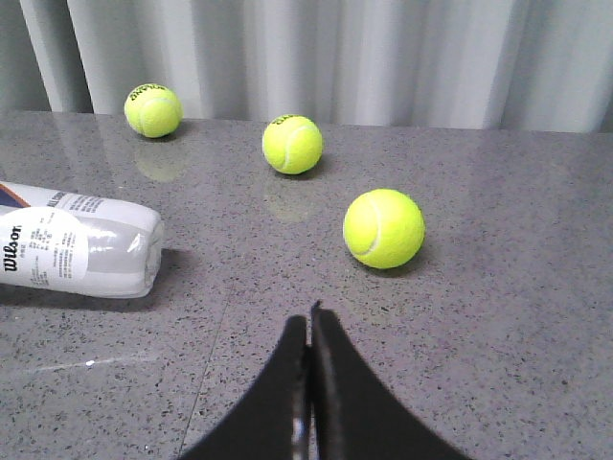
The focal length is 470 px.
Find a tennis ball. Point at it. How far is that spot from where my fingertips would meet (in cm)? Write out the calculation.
Where the fingertips would meet: pixel (315, 348), depth ≈ 11.7 cm
Tennis ball: pixel (384, 225), depth ≈ 36.7 cm
Ahead = object depth - fingertip depth = 36.7 - 11.7 = 25.0 cm
Right of the fingertips ≈ 6.0 cm
Down from the fingertips ≈ -2.7 cm
Distance = √(ahead² + right² + down²) = √(25.0² + 6.0² + (-2.7)²) = 25.9 cm
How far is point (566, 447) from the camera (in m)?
0.27
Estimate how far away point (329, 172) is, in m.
0.55
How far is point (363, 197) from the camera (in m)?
0.39
